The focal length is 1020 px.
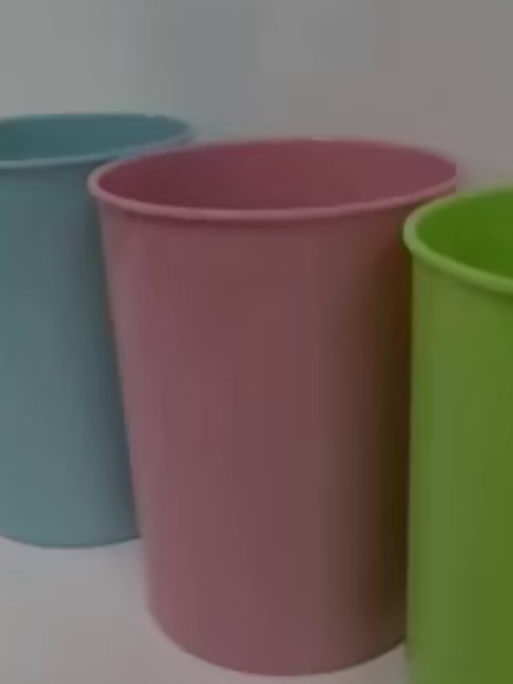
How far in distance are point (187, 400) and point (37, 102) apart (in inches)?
14.55

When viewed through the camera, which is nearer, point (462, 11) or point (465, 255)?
point (465, 255)

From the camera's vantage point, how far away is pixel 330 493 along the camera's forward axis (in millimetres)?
439

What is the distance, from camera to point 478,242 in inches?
15.90

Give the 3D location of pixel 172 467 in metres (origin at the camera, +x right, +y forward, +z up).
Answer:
(-0.037, 0.448, -0.056)

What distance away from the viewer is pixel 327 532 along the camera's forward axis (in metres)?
0.45

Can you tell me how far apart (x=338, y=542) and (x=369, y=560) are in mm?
22

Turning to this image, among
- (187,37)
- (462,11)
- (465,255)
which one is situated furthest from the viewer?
(187,37)

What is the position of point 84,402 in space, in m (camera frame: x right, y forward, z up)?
(-0.092, 0.547, -0.034)

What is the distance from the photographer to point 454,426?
334 millimetres

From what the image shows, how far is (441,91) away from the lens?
0.51 metres

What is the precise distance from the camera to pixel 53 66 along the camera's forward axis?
2.301 feet

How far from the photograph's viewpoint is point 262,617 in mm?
461

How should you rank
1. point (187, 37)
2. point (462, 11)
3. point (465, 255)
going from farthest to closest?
1. point (187, 37)
2. point (462, 11)
3. point (465, 255)

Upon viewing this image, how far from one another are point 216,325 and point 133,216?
53 mm

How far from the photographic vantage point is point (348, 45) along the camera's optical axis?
0.54 metres

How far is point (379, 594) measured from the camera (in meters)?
0.47

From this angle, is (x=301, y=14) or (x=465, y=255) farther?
(x=301, y=14)

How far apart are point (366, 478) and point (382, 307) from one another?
0.08 metres

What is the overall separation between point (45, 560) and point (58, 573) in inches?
0.65

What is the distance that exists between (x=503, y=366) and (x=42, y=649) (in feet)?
0.97

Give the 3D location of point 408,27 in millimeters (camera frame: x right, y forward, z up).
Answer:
(71, 509, 146)
